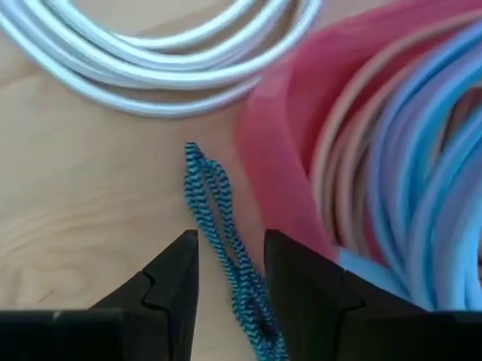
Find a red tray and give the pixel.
(277, 130)
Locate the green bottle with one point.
No green bottle in view
